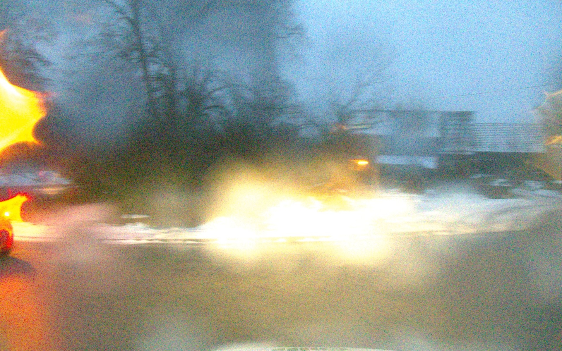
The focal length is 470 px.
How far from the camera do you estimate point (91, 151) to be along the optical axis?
18.2 meters

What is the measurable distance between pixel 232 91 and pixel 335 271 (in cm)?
2095

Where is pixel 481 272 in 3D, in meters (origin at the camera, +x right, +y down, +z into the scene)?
(2.96, 1.43, 7.11)

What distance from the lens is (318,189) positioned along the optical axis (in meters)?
16.8

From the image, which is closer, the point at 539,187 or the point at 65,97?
the point at 65,97

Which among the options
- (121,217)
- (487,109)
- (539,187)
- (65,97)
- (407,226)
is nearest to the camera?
(407,226)

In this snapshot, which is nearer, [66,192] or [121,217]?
[121,217]

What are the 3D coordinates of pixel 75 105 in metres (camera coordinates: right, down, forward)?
(-10.56, -3.24, 23.77)

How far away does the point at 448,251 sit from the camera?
29.4 feet

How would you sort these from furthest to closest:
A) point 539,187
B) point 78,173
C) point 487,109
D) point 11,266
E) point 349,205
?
point 487,109 → point 539,187 → point 78,173 → point 349,205 → point 11,266

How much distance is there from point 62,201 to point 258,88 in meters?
11.9

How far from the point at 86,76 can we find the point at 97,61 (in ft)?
4.20

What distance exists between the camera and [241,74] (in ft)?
90.9

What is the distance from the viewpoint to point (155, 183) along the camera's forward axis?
1855 cm

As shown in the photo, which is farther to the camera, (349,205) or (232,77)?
(232,77)

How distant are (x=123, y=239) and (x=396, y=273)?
29.9 feet

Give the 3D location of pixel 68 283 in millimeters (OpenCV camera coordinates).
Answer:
(-3450, 1683, 7498)

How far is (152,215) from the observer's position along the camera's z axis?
17.7 metres

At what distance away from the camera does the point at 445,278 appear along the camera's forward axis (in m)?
6.73

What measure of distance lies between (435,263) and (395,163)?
4231cm

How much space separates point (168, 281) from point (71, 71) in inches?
764

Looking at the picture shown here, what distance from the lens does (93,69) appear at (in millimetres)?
24596

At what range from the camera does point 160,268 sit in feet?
27.9
